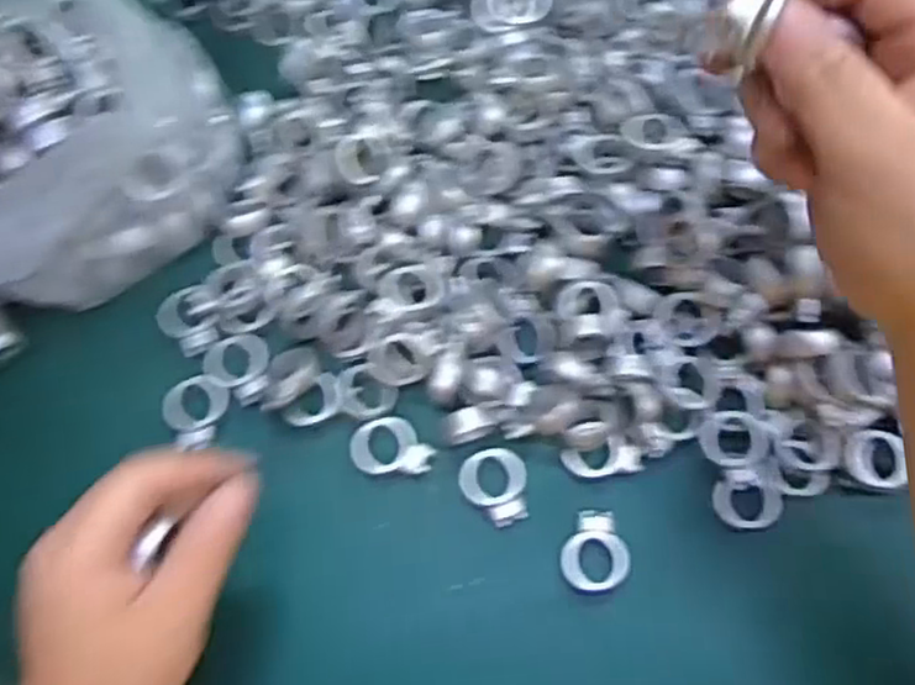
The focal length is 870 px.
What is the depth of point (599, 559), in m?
0.381
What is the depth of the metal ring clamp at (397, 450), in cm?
40.4
